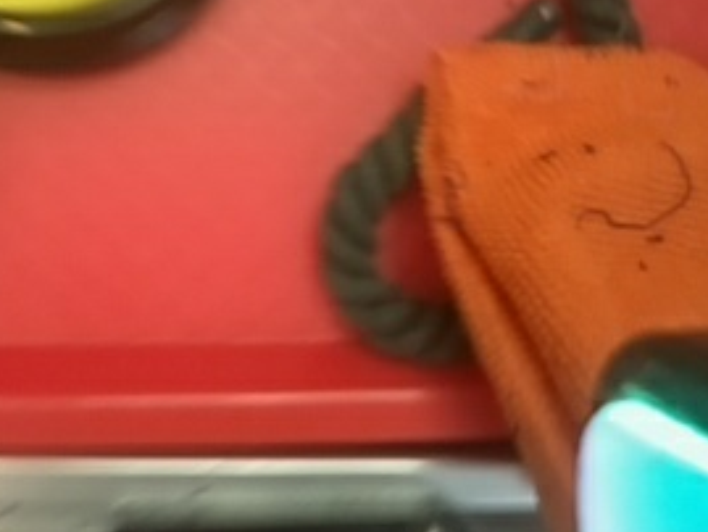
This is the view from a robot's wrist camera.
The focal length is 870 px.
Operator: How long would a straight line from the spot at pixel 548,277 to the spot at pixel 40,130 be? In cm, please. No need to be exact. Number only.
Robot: 11
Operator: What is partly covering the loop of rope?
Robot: An orange piece of fabric is lying over part of the rope loop.
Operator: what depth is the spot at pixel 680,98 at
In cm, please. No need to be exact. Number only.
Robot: 18
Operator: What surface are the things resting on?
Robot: They are on a smooth red surface with a raised or folded edge.
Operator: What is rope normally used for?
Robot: Tying, pulling or hanging things.
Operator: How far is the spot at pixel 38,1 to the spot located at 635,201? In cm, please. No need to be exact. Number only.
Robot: 12
